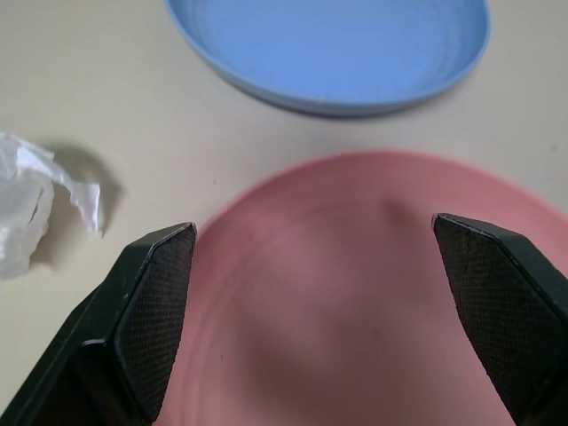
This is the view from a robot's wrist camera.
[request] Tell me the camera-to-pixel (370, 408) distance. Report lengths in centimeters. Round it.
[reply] ~12cm
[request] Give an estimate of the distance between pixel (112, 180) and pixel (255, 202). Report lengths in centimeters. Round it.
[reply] ~8cm
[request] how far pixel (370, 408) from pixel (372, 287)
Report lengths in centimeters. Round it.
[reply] ~4cm
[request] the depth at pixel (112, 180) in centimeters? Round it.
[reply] ~16cm
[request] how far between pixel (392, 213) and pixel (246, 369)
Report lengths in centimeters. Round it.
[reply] ~9cm
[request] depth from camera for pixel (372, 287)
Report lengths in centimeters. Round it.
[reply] ~14cm
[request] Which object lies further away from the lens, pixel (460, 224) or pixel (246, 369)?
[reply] pixel (246, 369)
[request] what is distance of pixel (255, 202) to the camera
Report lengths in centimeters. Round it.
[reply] ~14cm
